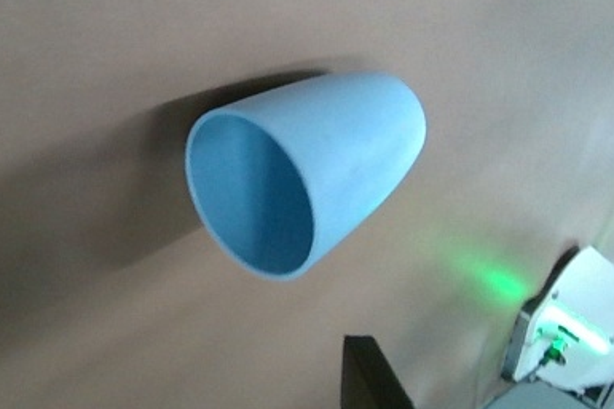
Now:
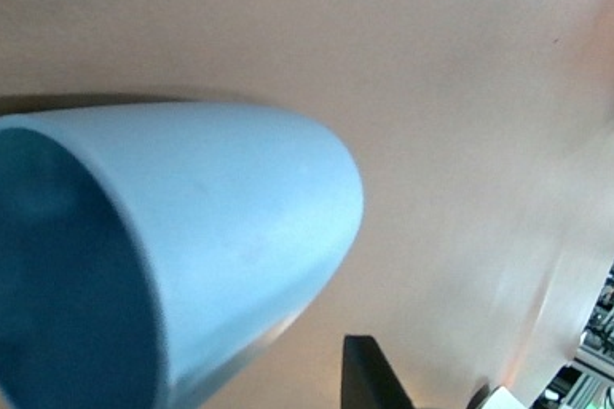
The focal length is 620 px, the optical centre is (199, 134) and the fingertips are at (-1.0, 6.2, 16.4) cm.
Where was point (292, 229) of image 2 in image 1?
[378, 151]
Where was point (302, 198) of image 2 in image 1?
[382, 132]
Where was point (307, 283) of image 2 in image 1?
[386, 187]
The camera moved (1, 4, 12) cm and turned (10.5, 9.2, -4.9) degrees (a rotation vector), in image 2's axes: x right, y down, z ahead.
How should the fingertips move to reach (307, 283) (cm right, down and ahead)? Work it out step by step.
Match in image 1: (386, 187)
Lens distortion: small, but the point shifts too little to triangulate reliably
Estimated depth ≈ 16.1 cm
Right of the camera = (x − centre x) × depth ÷ focal length = (307 − 199) × 16.1 ÷ 620 = 2.8 cm
Down from the camera = (y − centre y) × depth ÷ focal length = (283 − 134) × 16.1 ÷ 620 = 3.9 cm
From the fingertips = (right, down, depth) − fingertips = (2.8, 3.9, 16.1) − (-1.0, 6.2, 16.4) = (3.8, -2.3, -0.3) cm
Would closing now pinch that exact spot? no
